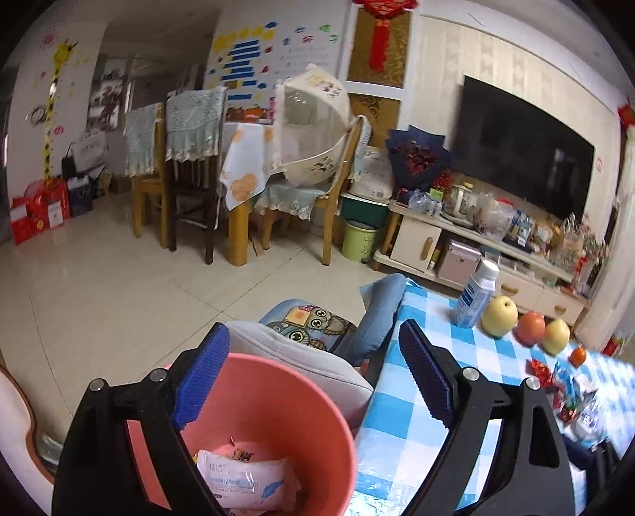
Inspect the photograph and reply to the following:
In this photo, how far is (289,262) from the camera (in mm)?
1463

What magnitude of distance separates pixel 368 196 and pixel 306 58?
1264mm

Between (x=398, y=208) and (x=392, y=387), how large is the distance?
3.977ft

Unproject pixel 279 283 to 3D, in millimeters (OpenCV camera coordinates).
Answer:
(-180, 128, 1262)

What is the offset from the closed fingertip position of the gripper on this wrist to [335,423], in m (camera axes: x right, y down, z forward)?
(0.019, 0.107, 0.045)

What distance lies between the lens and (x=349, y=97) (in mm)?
1437

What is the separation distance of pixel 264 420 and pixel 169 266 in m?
1.229

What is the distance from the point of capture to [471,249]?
1.206 metres

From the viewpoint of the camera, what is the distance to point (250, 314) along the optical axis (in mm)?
1017

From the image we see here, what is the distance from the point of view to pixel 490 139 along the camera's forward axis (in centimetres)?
113.2

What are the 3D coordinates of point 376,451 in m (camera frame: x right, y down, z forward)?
(0.066, 0.202, 0.190)

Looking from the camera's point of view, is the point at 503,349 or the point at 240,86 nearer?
the point at 503,349

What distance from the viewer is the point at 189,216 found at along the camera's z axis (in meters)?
1.300

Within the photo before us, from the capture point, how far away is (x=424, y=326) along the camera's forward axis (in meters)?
0.396

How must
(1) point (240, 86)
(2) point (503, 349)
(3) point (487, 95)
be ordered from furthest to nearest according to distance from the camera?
(1) point (240, 86) → (3) point (487, 95) → (2) point (503, 349)

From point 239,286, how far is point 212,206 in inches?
17.31

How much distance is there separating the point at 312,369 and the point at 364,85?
176.3 centimetres

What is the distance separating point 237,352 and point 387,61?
1.867 meters

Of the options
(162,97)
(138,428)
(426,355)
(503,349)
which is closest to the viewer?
(426,355)

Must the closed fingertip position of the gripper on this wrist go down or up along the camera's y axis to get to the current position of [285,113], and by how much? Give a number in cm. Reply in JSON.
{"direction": "up", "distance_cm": 74.3}

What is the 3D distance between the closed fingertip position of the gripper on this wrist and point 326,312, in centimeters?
57.3

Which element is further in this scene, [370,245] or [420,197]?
[370,245]

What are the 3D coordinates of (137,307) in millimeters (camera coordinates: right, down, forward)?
(-812, 220, 887)

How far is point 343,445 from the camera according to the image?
0.521ft

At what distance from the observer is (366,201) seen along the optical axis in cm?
143.8

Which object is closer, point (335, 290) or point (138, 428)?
point (138, 428)

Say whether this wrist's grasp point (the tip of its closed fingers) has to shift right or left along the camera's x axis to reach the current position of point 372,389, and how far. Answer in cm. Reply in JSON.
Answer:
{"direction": "right", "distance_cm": 7.5}
